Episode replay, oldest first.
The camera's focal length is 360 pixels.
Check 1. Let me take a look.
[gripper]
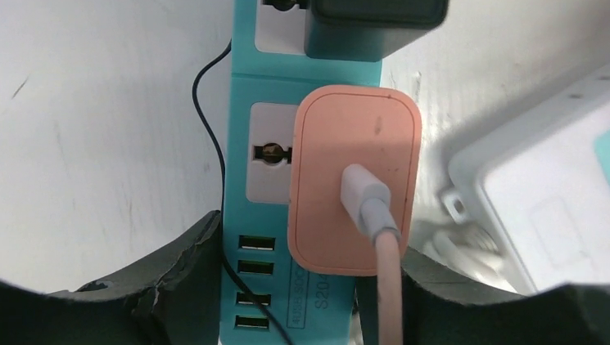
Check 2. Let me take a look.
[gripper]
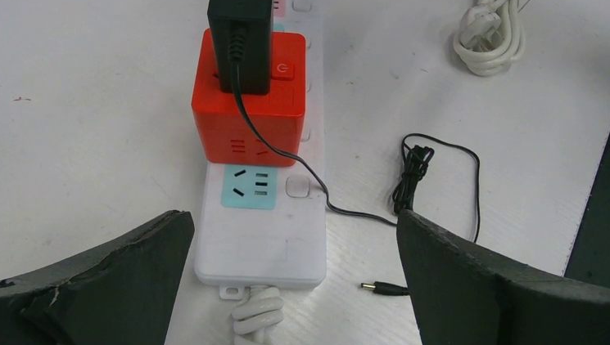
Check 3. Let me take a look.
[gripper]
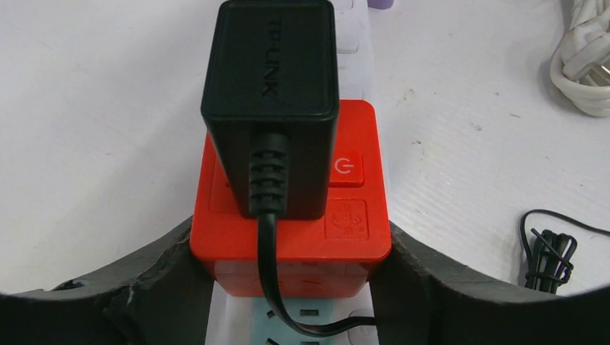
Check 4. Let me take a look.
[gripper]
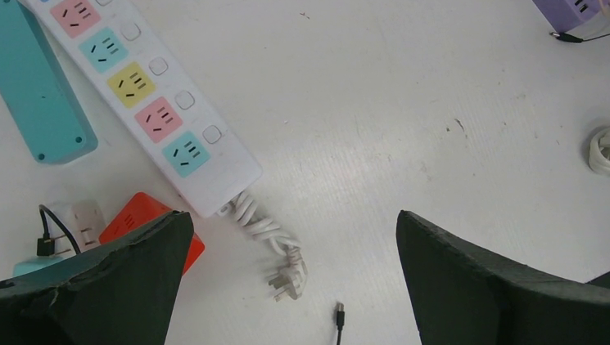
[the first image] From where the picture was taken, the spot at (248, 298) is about 126 mm away.
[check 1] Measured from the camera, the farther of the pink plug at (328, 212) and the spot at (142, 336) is the pink plug at (328, 212).
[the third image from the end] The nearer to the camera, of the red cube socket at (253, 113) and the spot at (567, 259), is the red cube socket at (253, 113).
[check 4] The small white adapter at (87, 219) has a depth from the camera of 326 mm.
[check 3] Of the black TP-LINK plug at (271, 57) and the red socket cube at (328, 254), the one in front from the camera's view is the black TP-LINK plug.
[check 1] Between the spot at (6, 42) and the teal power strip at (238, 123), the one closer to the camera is the teal power strip at (238, 123).
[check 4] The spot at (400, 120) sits 407 mm from the camera.
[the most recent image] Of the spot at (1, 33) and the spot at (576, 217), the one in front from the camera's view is the spot at (1, 33).
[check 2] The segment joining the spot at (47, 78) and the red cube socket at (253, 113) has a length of 237 mm.
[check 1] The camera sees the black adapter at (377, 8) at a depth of 78 mm.
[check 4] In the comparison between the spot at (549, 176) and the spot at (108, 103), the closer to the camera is the spot at (108, 103).
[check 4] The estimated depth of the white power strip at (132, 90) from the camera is 336 mm.
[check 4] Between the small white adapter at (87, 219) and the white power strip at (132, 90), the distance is 129 mm.
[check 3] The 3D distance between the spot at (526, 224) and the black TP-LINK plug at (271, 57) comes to 197 mm.
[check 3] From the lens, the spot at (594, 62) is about 231 mm away.
